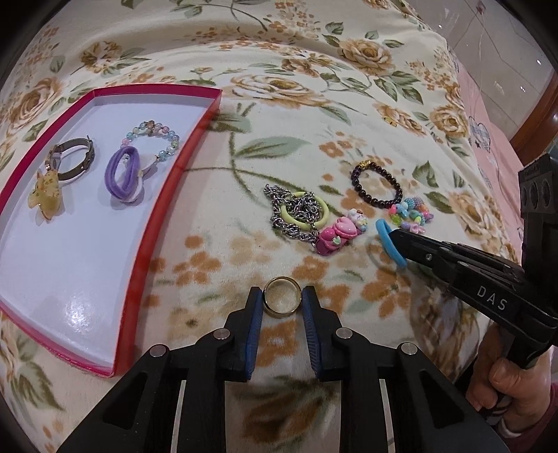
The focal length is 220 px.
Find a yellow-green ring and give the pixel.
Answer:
[296, 213]

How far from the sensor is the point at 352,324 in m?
0.120

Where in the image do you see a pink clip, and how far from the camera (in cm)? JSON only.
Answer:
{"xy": [336, 236], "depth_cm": 14.7}

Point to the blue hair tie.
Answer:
[387, 248]

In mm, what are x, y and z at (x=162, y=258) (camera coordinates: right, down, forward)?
(-76, 12, 122)

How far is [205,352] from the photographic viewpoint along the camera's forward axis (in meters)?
0.066

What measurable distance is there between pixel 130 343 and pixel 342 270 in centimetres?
14.0

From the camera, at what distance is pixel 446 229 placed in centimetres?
20.3

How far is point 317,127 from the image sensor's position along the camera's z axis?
9.25 inches

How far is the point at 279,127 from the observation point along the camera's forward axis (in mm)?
218

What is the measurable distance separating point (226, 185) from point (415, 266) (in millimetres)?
170

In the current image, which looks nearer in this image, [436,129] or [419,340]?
[419,340]

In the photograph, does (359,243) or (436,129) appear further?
(436,129)

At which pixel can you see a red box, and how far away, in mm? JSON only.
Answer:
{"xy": [157, 223], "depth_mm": 118}

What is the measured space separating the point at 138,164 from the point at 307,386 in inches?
7.66

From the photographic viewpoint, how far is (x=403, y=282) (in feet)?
0.475

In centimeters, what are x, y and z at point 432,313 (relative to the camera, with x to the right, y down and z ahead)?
(12.0, 6.0, 13.4)

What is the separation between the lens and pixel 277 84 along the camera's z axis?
0.887 feet

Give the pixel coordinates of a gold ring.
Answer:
[281, 312]

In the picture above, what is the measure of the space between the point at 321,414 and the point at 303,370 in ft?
0.096

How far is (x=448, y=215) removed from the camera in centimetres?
21.9

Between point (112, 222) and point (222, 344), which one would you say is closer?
point (222, 344)
